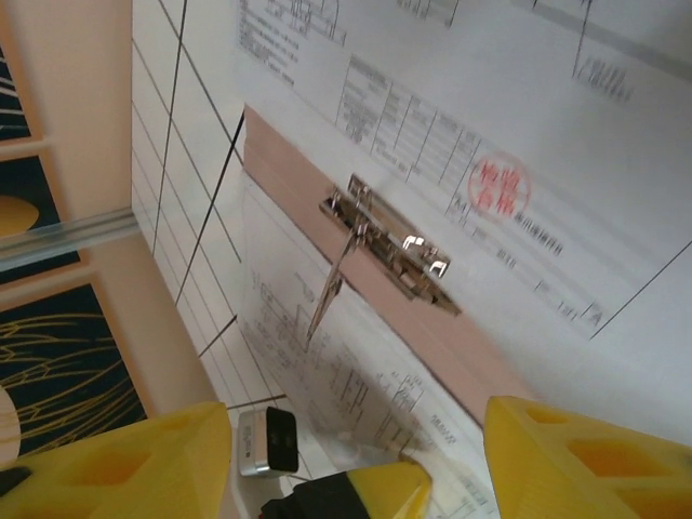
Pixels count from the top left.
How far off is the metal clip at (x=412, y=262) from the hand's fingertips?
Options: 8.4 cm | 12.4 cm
12.4 cm

